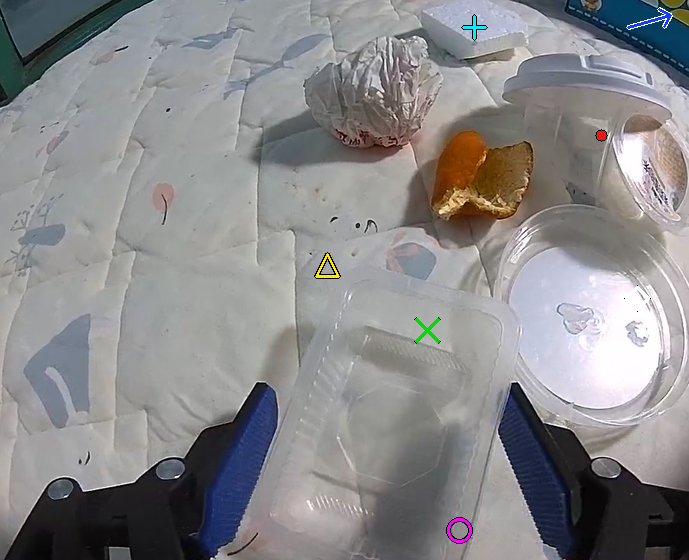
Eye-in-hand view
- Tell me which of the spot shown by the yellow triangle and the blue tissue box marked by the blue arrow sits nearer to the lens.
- the spot shown by the yellow triangle
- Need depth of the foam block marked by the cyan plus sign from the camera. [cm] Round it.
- approx. 23 centimeters
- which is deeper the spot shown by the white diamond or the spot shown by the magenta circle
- the spot shown by the white diamond
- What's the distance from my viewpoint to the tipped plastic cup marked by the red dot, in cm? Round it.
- approx. 14 centimeters
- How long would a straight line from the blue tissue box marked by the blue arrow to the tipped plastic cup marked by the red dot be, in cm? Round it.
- approx. 28 centimeters
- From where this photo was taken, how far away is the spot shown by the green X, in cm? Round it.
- approx. 15 centimeters
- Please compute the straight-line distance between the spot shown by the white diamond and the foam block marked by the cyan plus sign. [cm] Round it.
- approx. 21 centimeters
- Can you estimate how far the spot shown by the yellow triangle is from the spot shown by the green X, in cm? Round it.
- approx. 5 centimeters
